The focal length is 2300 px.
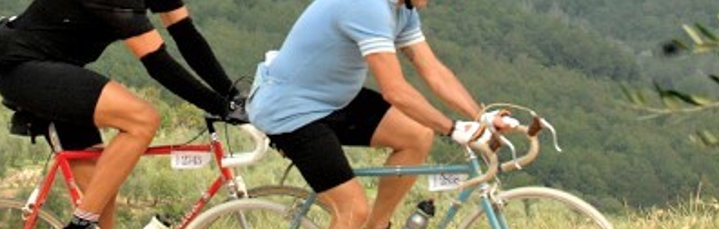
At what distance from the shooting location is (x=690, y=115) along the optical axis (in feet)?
17.6

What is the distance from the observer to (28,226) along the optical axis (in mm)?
10385

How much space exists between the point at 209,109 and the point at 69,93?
0.62 metres

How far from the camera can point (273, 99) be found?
9456 millimetres

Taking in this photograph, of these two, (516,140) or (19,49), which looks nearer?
(19,49)

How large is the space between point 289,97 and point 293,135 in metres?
0.16

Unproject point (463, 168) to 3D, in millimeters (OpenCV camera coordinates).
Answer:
(432, 222, 9557)

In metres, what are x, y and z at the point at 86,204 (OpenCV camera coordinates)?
(-1.18, 0.39, 9.91)

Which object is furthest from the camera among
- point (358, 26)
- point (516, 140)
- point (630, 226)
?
point (516, 140)

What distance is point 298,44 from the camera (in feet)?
30.8

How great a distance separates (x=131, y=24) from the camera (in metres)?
9.48

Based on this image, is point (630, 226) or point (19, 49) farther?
point (630, 226)

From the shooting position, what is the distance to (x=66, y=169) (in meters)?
10.2

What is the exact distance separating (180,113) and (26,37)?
1502 centimetres

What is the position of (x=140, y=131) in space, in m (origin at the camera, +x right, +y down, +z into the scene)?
(-0.93, 0.07, 9.73)

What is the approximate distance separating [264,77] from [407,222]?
2.86ft

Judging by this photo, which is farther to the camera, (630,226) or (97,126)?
(630,226)

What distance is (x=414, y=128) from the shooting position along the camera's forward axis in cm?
962

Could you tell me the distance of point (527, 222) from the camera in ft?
34.6

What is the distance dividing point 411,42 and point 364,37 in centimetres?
35

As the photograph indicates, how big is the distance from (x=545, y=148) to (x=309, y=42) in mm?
71021

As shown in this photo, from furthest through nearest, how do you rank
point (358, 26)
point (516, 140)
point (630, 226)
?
point (516, 140)
point (630, 226)
point (358, 26)

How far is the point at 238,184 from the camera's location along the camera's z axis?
10150mm
